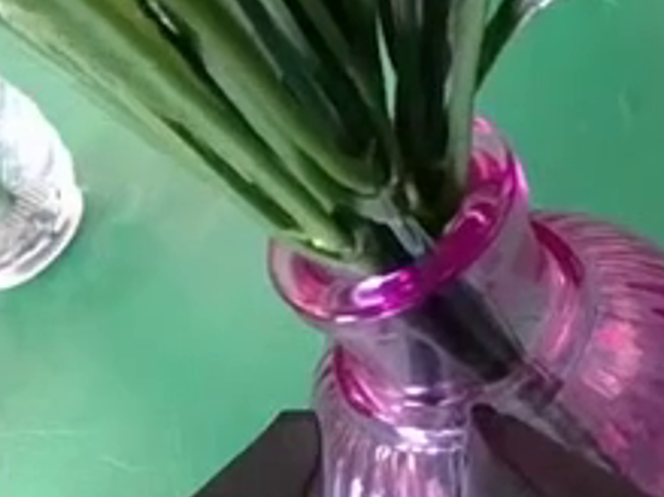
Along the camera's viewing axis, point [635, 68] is 11.7 inches out.
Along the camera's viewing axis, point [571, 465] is 3.5 inches out.
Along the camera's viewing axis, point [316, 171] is 3.5 inches out.
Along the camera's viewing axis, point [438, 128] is 3.7 inches out.
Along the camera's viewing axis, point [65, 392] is 12.7 inches out.
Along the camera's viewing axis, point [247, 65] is 3.1 inches out.
